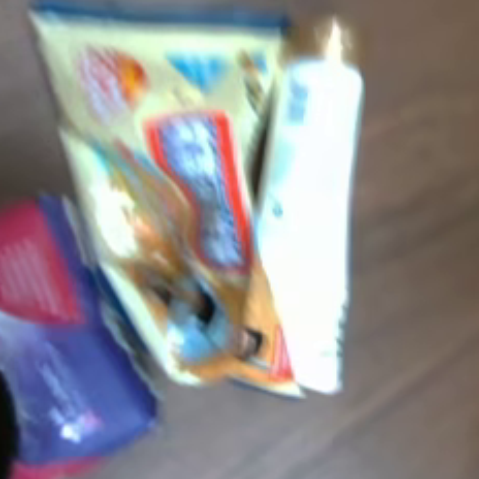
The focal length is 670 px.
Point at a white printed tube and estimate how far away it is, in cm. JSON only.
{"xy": [302, 230], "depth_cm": 37.5}
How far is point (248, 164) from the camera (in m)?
0.335
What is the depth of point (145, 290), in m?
0.323
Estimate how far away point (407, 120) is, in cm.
44.1
